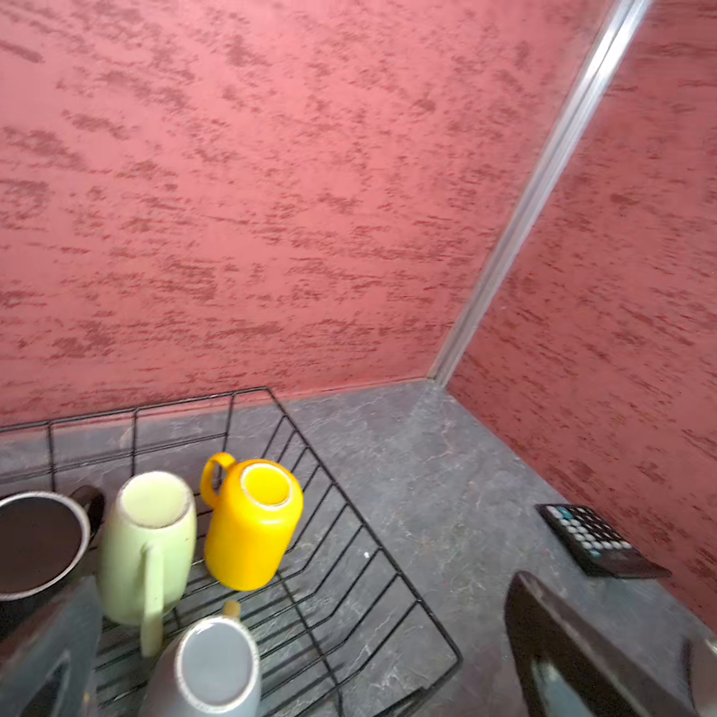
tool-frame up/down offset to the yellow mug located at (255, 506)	down by 18.6 cm
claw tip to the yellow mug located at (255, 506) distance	28.5 cm
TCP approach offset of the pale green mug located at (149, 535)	16.1 cm
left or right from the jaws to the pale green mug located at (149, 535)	left
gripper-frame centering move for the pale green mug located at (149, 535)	left by 11.5 cm, then down by 16.2 cm
